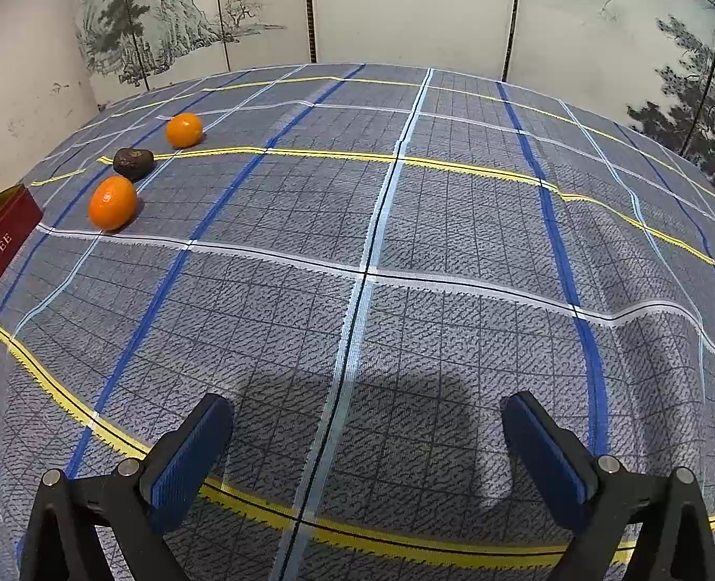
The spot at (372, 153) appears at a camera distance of twenty-two centimetres.
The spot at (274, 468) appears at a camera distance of ten centimetres.
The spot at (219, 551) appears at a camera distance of eight centimetres.
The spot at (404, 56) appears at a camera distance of sixty-five centimetres.
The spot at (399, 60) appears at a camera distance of sixty-six centimetres.
